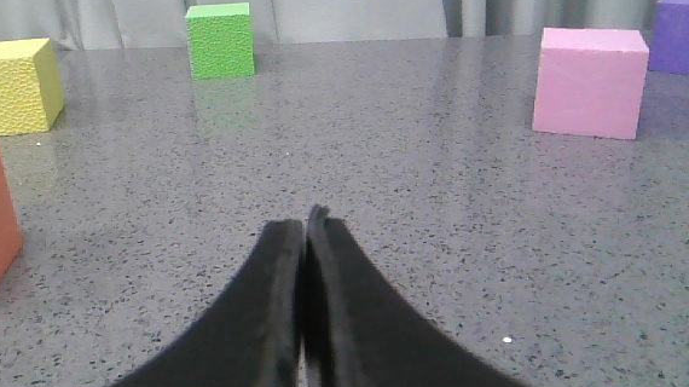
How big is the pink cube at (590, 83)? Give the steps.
Physical span ~ 7.6 cm
Opposite edges: (586, 134), (596, 29)
Span in pixels = sqrt((596 - 586)**2 + (134 - 29)**2) = 105 px
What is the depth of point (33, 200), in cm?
35.6
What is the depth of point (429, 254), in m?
0.281
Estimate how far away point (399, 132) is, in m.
0.424
